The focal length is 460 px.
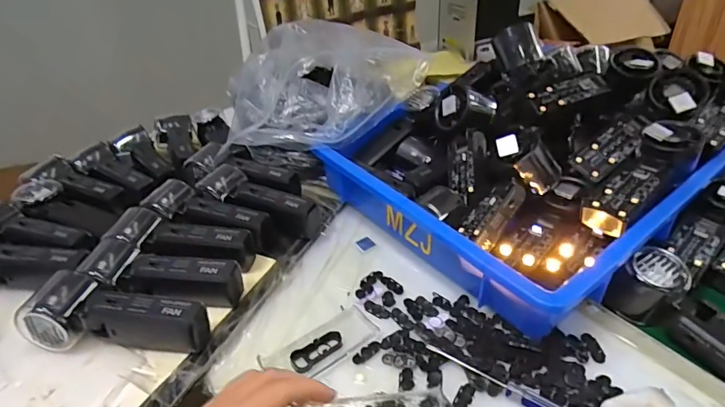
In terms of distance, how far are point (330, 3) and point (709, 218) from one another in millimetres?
766

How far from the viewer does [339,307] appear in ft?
1.524

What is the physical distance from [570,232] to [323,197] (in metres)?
0.303

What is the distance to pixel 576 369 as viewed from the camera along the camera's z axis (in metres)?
0.389

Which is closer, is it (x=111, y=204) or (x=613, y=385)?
(x=613, y=385)

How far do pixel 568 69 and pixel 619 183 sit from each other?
0.229 m

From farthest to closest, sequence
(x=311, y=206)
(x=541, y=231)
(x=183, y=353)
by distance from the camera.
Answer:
(x=311, y=206)
(x=541, y=231)
(x=183, y=353)

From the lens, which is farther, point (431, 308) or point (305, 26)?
point (305, 26)

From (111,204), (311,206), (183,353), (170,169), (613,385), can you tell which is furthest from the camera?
(170,169)

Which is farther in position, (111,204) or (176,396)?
(111,204)

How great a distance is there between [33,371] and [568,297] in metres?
0.467

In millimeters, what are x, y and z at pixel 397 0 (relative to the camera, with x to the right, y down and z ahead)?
(78, -455, 1024)

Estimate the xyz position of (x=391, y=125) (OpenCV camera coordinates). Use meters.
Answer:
(0.041, -0.111, 0.651)

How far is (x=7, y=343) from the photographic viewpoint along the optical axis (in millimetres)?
430

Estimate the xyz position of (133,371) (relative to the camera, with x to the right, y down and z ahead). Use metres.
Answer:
(-0.204, 0.150, 0.405)

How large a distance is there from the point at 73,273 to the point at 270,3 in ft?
1.984

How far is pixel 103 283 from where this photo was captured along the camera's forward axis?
0.453 meters

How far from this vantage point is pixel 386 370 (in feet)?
1.320

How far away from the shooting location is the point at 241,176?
600 millimetres

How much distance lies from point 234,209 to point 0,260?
24.7 cm

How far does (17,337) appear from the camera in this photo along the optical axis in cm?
42.9

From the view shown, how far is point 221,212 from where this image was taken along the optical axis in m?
0.516

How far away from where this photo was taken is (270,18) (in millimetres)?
854
